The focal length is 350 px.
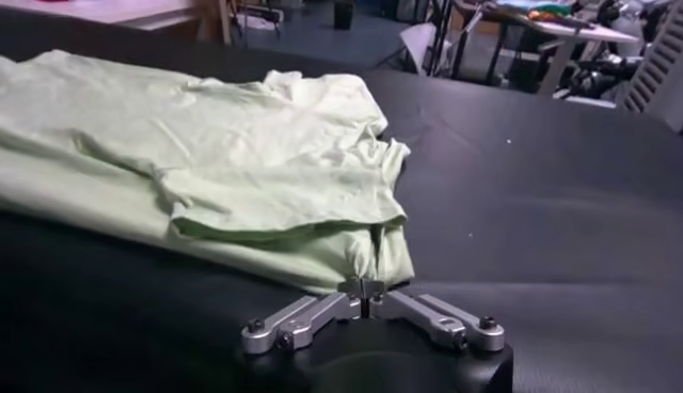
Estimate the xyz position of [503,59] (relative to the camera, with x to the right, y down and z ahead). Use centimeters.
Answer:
(172.7, -154.9, 378.8)

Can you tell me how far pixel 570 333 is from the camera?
23.2 centimetres

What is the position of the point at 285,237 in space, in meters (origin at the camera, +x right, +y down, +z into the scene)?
(-0.045, 0.027, 0.269)

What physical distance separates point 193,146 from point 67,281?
0.153m

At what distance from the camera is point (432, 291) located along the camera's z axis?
0.821ft

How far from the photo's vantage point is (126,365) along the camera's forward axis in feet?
0.629

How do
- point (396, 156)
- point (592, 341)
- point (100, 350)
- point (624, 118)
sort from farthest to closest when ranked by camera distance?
point (624, 118), point (396, 156), point (592, 341), point (100, 350)

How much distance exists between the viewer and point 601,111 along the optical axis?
23.13 inches

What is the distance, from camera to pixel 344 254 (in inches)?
10.05

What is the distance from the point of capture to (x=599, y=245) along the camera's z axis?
31.0cm

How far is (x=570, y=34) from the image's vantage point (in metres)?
1.299

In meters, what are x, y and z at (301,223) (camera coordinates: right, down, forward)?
(-0.032, 0.016, 0.263)

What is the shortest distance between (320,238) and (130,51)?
0.590 meters

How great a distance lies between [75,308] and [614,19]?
2.757 metres

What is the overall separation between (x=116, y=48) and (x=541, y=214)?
73.0 centimetres

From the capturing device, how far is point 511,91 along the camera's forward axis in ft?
2.067

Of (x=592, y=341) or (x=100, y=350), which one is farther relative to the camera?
(x=592, y=341)

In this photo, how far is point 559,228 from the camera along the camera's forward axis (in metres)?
0.325

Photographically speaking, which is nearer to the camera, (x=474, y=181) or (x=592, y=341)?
(x=592, y=341)

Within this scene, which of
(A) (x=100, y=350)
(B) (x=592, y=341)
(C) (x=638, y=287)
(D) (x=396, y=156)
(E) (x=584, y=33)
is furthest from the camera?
(E) (x=584, y=33)

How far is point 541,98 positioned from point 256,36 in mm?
4134

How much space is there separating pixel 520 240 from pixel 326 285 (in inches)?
6.95

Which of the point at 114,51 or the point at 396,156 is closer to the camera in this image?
the point at 396,156
